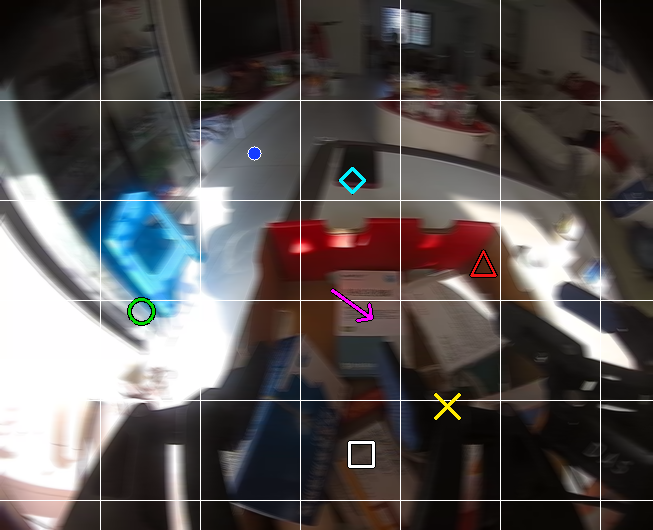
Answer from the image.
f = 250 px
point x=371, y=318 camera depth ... 22.0 cm
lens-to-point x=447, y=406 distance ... 6.7 cm
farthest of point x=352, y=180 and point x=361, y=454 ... Point x=352, y=180
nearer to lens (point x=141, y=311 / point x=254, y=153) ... Point x=141, y=311
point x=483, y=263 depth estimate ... 24.2 cm
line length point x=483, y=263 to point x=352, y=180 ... 24.9 cm
